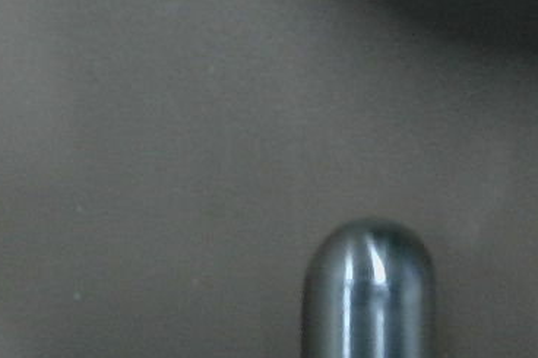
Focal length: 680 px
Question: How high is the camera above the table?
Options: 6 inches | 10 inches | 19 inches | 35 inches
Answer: 6 inches

